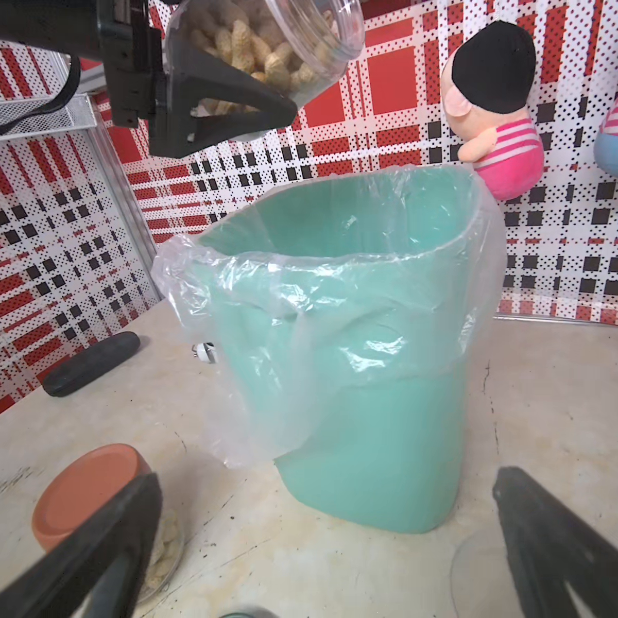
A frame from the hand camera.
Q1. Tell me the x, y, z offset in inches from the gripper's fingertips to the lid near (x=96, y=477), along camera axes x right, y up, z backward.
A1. (-7.5, -3.3, -7.6)

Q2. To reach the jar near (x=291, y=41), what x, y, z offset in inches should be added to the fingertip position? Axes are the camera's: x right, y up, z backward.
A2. (-0.7, 7.3, -3.8)

